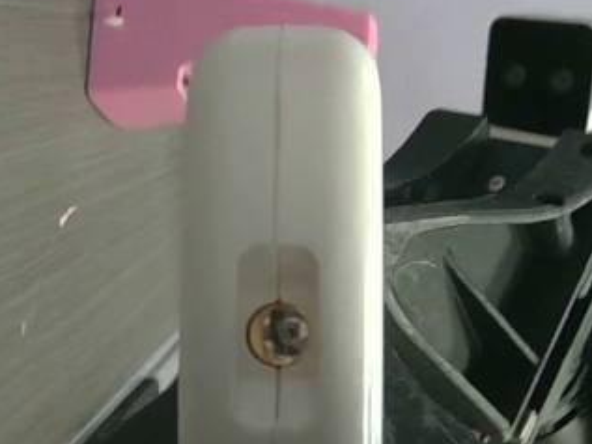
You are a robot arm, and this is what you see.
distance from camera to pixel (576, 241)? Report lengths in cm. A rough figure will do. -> 23 centimetres
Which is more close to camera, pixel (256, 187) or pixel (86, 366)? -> pixel (256, 187)
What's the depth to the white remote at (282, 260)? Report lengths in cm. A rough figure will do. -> 8 centimetres
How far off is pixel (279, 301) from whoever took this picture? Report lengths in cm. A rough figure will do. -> 8 centimetres
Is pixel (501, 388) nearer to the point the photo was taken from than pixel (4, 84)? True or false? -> true
